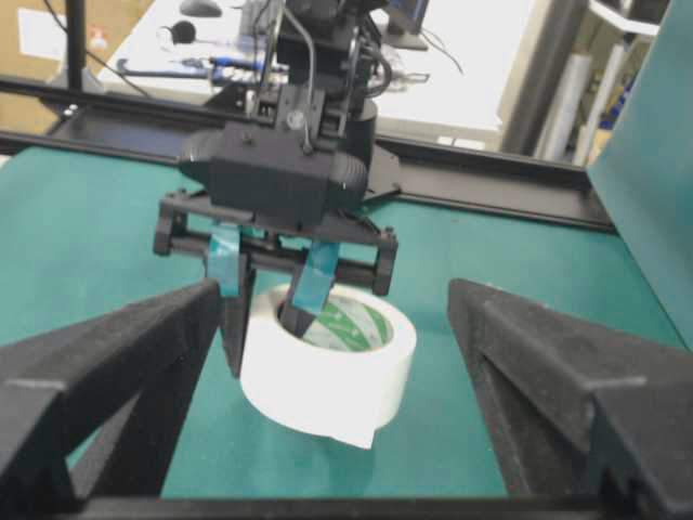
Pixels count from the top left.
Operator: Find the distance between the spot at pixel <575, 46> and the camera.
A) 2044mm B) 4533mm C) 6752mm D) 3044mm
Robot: D)
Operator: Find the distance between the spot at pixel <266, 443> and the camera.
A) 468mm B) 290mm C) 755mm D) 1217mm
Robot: A)
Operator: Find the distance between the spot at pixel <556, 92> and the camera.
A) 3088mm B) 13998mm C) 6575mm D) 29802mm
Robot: A)
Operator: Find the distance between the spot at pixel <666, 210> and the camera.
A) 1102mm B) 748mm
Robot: B)
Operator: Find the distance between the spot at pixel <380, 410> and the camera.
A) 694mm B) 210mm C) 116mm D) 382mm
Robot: D)
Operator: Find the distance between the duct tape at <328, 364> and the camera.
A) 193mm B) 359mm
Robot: B)
